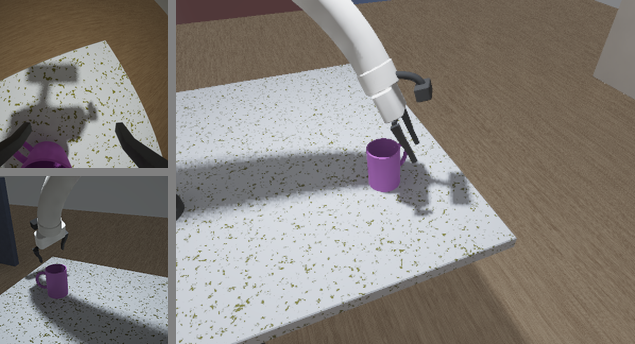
Find the distance between the spot at pixel (111,83) and the camera.
A. 16.8 cm
B. 7.3 cm
C. 11.1 cm
D. 25.6 cm
D. 25.6 cm
Distance of the mug seen at (43,154) from camera < 21 cm?
A. Yes
B. No
A. Yes
Estimate the camera's range to the spot at pixel (145,65).
A. 315.5 cm
B. 161.3 cm
B. 161.3 cm
Measured from the camera, is the spot at pixel (81,161) farther than the spot at pixel (129,118)?
A. No
B. Yes
A. No
Need depth of the spot at pixel (62,138) from the camera.
A. 28.1 cm
B. 19.7 cm
B. 19.7 cm
distance from camera to the spot at pixel (17,117)?
A. 18.4 cm
B. 10.3 cm
C. 32.9 cm
A. 18.4 cm
Distance of the spot at pixel (128,127) from the lens?
A. 4.4 cm
B. 7.7 cm
C. 23.8 cm
D. 13.5 cm
C. 23.8 cm
How distant is the mug seen at (43,154) from the spot at pixel (81,161)?
A. 11.3 cm
B. 6.8 cm
A. 11.3 cm
